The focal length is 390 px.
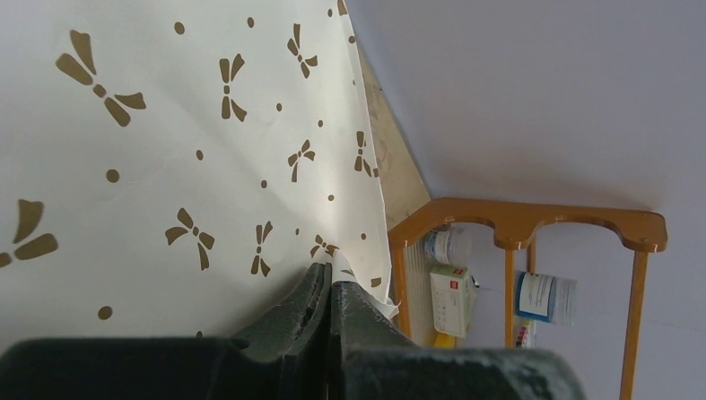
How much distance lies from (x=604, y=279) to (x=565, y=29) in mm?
472

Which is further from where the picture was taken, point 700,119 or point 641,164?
point 641,164

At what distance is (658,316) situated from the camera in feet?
2.199

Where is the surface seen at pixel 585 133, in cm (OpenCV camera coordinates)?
(27.0, -7.8, 44.8)

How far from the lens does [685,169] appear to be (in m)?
0.431

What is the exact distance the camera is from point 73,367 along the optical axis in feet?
0.109

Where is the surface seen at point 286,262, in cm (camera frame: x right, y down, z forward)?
(-2.3, 2.2, 13.4)

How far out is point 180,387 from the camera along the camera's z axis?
0.110ft

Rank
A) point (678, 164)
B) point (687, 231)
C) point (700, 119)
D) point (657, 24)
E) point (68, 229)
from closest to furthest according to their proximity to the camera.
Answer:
point (68, 229) → point (657, 24) → point (700, 119) → point (678, 164) → point (687, 231)

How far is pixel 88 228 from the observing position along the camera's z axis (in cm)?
10.2

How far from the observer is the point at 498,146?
521mm

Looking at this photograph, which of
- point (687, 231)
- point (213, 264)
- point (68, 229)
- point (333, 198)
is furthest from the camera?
point (687, 231)

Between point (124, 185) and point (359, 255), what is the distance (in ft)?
0.270

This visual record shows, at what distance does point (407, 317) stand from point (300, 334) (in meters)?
0.498

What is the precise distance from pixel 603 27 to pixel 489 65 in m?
0.110

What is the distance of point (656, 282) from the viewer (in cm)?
60.4

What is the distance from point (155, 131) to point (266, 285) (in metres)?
0.059

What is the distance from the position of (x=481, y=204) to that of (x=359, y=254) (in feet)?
1.579

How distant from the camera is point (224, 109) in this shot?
4.83 inches

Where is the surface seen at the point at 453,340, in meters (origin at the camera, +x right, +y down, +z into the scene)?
(0.177, 0.247, 0.675)

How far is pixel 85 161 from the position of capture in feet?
0.332

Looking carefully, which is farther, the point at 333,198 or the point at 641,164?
the point at 641,164

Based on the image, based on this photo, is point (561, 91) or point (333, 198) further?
point (561, 91)
